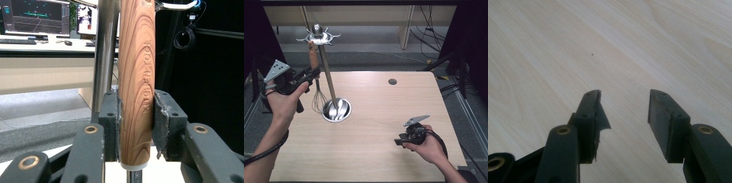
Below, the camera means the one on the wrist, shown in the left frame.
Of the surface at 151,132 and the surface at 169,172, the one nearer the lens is the surface at 151,132.
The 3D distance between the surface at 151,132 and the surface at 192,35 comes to 1.35 m.
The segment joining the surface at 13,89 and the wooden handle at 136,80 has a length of 1.67 m.
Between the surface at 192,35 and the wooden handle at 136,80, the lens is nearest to the wooden handle at 136,80.
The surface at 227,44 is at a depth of 1.13 m.
